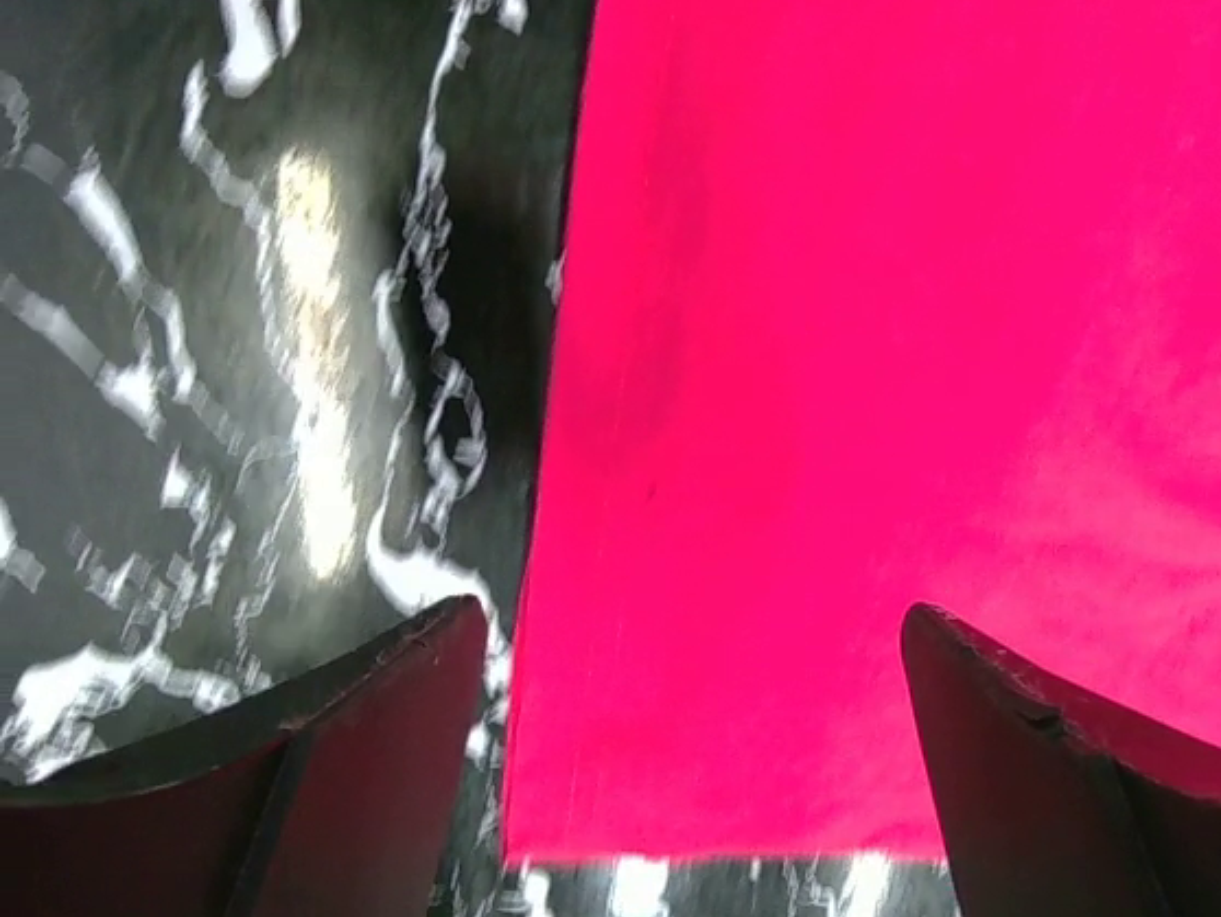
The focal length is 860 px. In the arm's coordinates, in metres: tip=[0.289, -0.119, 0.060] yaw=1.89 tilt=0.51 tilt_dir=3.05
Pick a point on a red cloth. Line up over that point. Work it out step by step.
Red cloth: at (979, 292)
Where the gripper would land: (647, 514)
Offset right in the picture ≈ 0.074 m
Offset up in the picture ≈ 0.049 m
Picture right, in the arm's axes = (cos(yaw), sin(yaw)) = (cos(1.89), sin(1.89)) = (-0.314, 0.949)
Picture up, in the arm's axes = (-sin(yaw), cos(yaw)) = (-0.949, -0.314)
Move = offset right * picture right + offset up * picture up = 0.074 * (-0.314, 0.949) + 0.049 * (-0.949, -0.314) = (-0.070, 0.055) m
New position = tip + move = (0.289, -0.119) + (-0.070, 0.055) = (0.219, -0.064) m
Distance to move = sqrt((-0.070)^2 + 0.055^2) = 0.089 m
Lined up already (within 0.02 m)? 0.089 >= 0.02, so no
